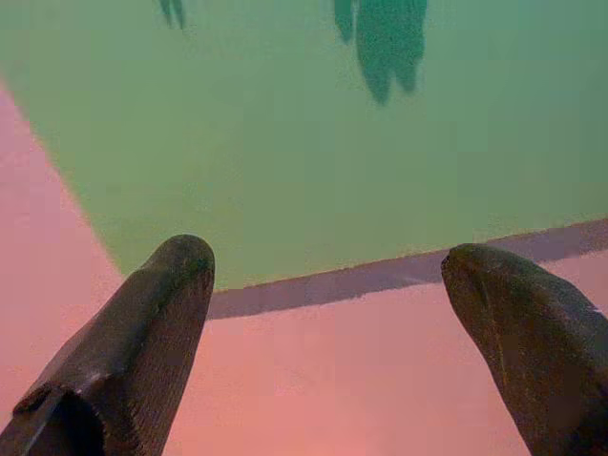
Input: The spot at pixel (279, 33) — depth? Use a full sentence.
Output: The camera is separated from the spot at pixel (279, 33) by 19.6 cm.
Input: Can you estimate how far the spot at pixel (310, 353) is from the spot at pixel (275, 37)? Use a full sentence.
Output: The actual distance between the spot at pixel (275, 37) and the spot at pixel (310, 353) is close to 28.2 cm.
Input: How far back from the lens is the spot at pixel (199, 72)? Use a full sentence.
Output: The range from the camera to the spot at pixel (199, 72) is 20.2 cm.
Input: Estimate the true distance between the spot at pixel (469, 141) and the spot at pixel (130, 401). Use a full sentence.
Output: The distance from the spot at pixel (469, 141) to the spot at pixel (130, 401) is 24.0 cm.
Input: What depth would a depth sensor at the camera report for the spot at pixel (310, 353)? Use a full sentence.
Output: The camera depth at the spot at pixel (310, 353) is 37.5 cm.
